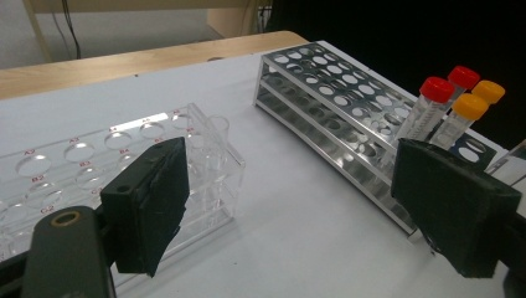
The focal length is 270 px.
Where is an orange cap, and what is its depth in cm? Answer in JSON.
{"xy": [470, 106], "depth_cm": 20.3}
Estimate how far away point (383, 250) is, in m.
0.245
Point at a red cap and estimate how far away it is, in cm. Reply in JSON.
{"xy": [437, 90], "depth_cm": 19.6}
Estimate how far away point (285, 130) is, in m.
0.341
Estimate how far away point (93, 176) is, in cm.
16.3
